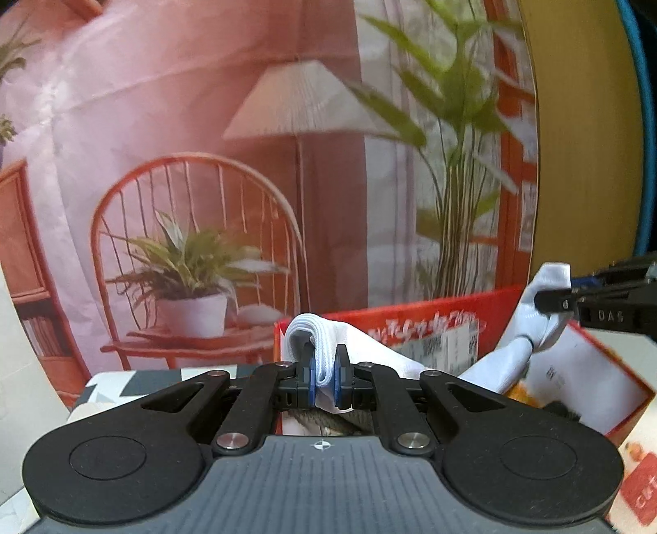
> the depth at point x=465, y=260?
22.3 inches
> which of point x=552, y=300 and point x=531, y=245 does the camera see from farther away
Point x=531, y=245
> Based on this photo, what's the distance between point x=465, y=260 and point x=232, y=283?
17.6 inches
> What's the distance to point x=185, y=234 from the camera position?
18.8 inches
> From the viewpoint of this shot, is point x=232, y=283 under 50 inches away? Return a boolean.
True
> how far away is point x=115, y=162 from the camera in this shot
16.0 inches
